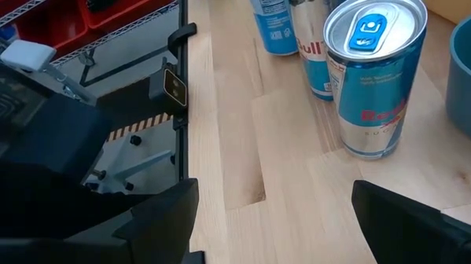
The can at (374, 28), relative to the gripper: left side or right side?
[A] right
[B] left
A
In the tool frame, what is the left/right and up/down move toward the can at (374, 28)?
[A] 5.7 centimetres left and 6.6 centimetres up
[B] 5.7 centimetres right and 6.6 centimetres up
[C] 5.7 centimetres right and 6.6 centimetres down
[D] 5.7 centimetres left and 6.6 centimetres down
B
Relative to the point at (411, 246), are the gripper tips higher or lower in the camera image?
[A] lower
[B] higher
B
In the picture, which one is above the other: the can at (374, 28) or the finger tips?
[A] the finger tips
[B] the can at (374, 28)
B
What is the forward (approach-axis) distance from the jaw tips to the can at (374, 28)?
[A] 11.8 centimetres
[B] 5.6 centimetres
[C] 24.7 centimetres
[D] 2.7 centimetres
B
